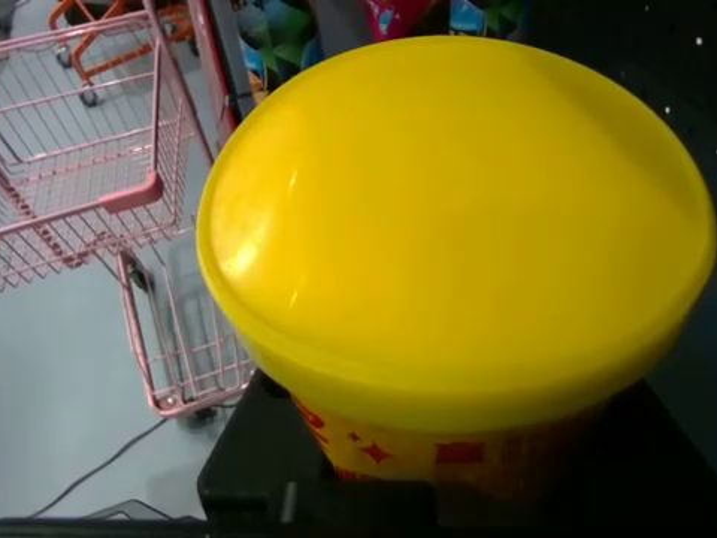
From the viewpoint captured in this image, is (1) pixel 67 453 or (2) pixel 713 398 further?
(1) pixel 67 453

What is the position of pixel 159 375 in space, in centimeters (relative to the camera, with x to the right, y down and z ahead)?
(-54.8, 29.8, 141.3)

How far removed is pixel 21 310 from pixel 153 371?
1.928ft

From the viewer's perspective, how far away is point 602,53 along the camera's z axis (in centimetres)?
38.2

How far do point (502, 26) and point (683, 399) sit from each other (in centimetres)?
30.2

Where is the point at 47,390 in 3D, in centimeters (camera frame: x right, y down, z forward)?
(-89.4, 35.3, 149.0)

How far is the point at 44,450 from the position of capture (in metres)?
1.391

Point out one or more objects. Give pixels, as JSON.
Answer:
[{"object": "pink cart", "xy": [64, 165]}, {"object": "lid", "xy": [454, 224]}]

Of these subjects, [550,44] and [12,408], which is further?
[12,408]

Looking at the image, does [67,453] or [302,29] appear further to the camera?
[67,453]

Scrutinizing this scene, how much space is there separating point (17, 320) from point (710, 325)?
190.9 centimetres

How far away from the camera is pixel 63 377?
1504 millimetres

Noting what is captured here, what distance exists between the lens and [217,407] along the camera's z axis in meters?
1.324

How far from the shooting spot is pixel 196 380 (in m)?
1.343

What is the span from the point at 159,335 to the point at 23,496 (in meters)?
0.507

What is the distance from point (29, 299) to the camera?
5.498 ft

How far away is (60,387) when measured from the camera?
4.879ft

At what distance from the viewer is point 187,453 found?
1.282 metres
